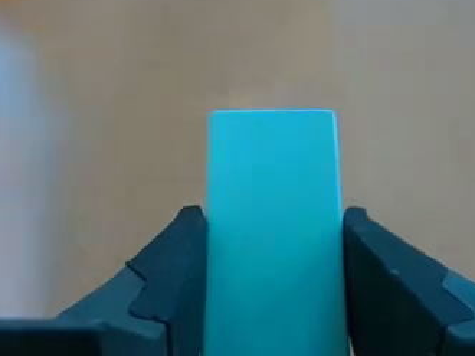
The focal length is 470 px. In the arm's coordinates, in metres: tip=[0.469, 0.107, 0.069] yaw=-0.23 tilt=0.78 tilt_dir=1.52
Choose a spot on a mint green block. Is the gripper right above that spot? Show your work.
Mint green block: pixel (272, 248)
Where the gripper would land: (276, 232)
Gap right in the picture ≈ 0.000 m
Gap up in the picture ≈ -0.006 m
Picture right, in the arm's axes = (cos(yaw), sin(yaw)) = (cos(-0.23), sin(-0.23)) = (0.974, -0.228)
Picture up, in the arm's axes = (-sin(yaw), cos(yaw)) = (0.228, 0.974)
Move = gap right * picture right + gap up * picture up = 0.000 * (0.974, -0.228) + (-0.006) * (0.228, 0.974) = (-0.001, -0.006) m
Goal = tip + move = (0.469, 0.107) + (-0.001, -0.006) = (0.468, 0.101) m
Distance to move = sqrt((-0.001)^2 + (-0.006)^2) = 0.006 m
Lined up (within 0.02 m)? 0.006 < 0.02, so yes
